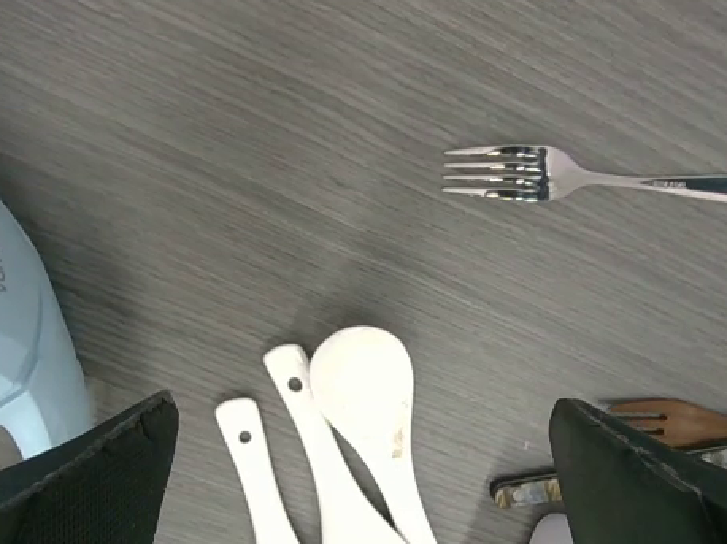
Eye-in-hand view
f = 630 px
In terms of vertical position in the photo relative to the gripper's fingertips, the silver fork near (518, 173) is further up.
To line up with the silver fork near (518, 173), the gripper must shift right.
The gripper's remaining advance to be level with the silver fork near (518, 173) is 0.148 m.
